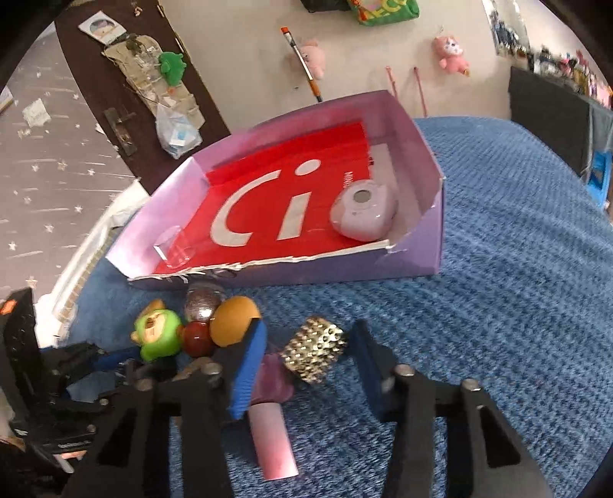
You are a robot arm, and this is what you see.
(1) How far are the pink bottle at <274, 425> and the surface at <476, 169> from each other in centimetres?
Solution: 26cm
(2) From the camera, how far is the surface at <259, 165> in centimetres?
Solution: 30cm
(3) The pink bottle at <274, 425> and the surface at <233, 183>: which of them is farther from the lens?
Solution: the surface at <233, 183>
